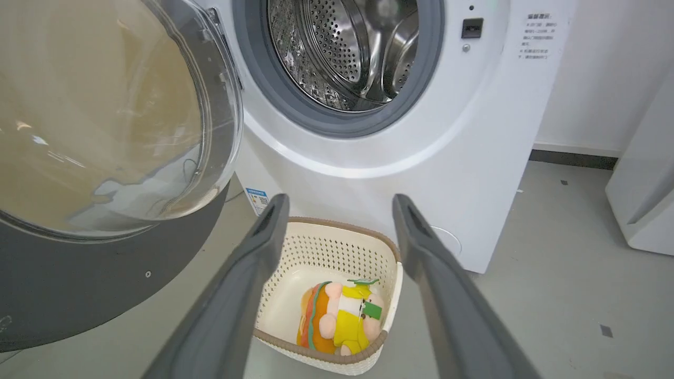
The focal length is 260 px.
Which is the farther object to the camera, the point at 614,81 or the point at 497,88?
the point at 614,81

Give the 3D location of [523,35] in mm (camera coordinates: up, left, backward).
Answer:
(166, -204, -274)

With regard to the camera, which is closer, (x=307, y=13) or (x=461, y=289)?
(x=461, y=289)

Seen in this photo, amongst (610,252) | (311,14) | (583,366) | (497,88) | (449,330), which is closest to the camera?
(449,330)

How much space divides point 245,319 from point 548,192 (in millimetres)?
908

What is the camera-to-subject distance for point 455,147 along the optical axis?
0.388m

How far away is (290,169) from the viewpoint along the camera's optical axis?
1.879 feet

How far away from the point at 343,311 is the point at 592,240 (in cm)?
61.4

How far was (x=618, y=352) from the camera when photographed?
41.0cm

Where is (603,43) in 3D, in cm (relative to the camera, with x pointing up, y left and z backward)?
(35.0, -65.2, -59.2)

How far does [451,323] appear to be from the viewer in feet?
0.202

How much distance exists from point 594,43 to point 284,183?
0.831 metres

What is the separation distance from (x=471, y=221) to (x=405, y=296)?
0.213 m

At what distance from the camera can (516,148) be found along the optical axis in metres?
0.351

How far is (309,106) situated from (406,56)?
34.2 cm

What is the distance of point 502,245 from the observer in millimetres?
614

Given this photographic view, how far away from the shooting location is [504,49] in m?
0.289

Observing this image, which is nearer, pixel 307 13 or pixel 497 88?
pixel 497 88

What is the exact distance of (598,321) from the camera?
0.456 m

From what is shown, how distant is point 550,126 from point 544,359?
2.108ft

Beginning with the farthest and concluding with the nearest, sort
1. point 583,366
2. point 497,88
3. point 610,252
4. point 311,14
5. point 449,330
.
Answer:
point 311,14
point 610,252
point 583,366
point 497,88
point 449,330

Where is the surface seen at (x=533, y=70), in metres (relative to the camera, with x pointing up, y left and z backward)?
(0.133, -0.226, -0.290)

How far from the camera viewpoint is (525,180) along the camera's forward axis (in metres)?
0.770
